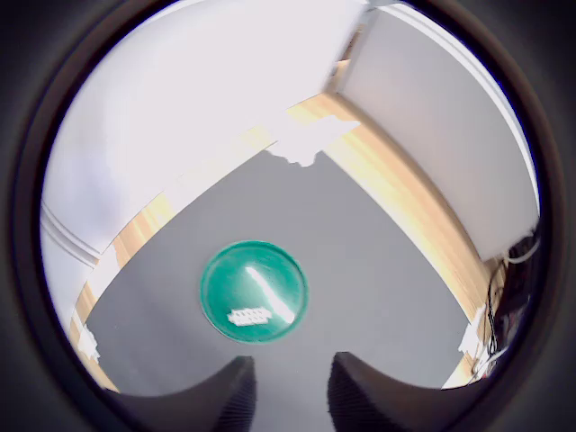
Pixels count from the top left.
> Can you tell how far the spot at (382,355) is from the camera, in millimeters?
190 millimeters.
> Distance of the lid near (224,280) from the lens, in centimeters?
19.2 centimeters.
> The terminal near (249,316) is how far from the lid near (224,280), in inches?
1.4 inches.
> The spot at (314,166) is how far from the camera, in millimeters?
247 millimeters.
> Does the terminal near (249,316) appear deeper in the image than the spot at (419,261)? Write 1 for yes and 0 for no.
0
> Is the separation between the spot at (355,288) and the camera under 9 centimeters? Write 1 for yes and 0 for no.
0
